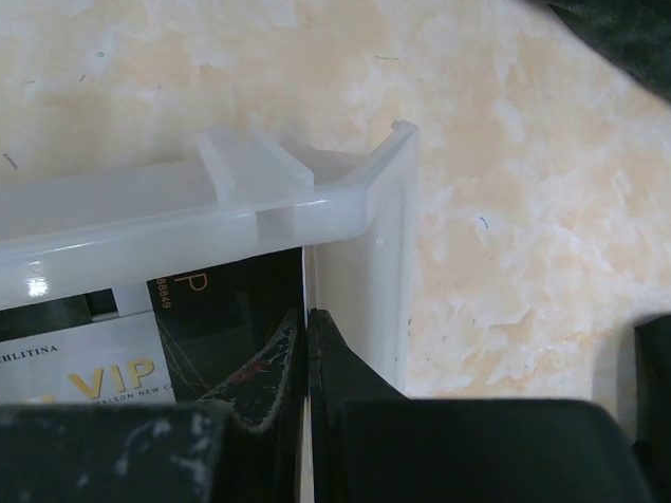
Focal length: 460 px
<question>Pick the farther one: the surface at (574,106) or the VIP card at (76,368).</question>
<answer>surface at (574,106)</answer>
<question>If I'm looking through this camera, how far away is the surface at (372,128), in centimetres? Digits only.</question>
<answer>22</answer>
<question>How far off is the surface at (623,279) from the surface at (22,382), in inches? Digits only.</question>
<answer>11</answer>
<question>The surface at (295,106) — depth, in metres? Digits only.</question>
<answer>0.21</answer>
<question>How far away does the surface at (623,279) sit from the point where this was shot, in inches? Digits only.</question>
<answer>10</answer>
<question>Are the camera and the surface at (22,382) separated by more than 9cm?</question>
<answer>yep</answer>
